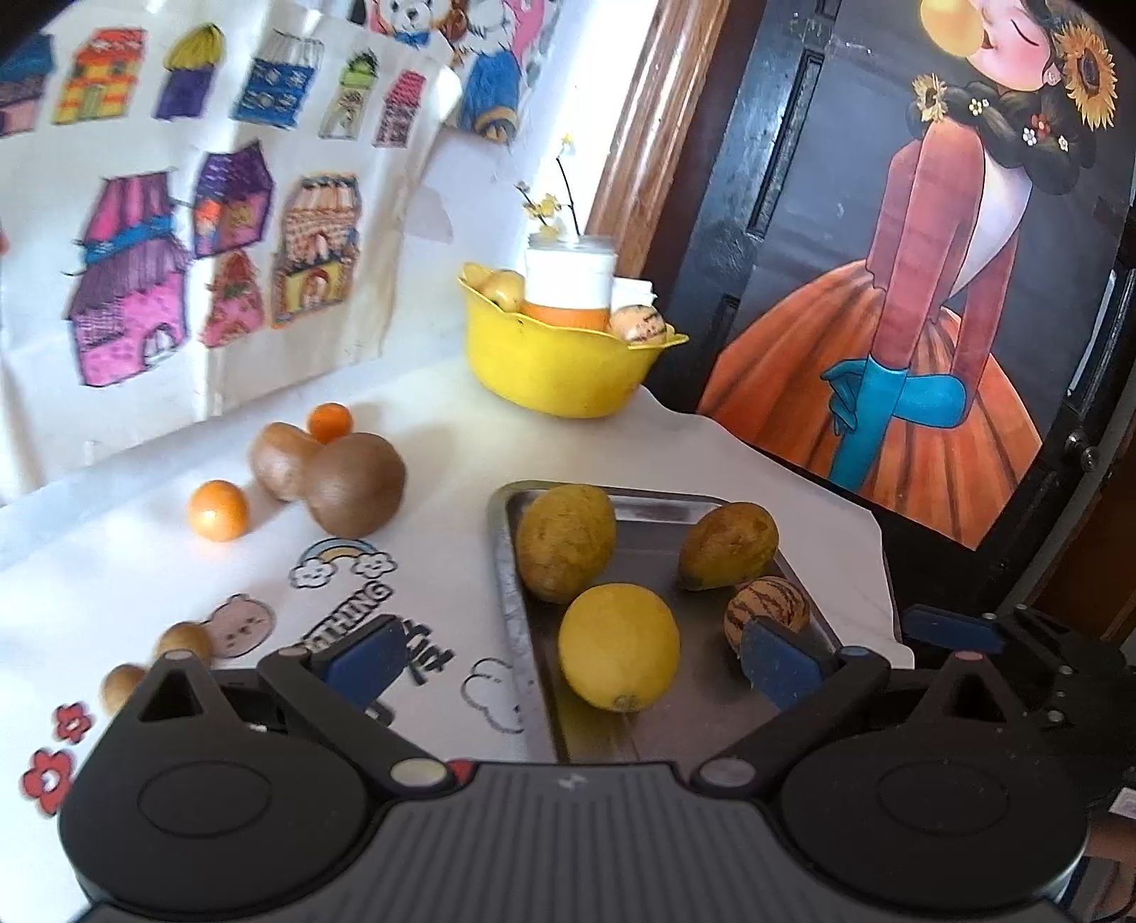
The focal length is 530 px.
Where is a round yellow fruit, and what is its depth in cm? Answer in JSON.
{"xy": [620, 647], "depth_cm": 21.6}
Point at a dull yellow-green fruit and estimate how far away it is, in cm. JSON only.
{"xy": [565, 542], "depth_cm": 27.0}
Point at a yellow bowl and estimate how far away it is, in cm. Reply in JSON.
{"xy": [561, 361], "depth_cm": 42.1}
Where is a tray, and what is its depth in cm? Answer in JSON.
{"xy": [643, 503], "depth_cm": 38.2}
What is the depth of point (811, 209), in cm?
62.6
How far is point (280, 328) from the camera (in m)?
0.303
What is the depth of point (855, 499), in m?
0.803
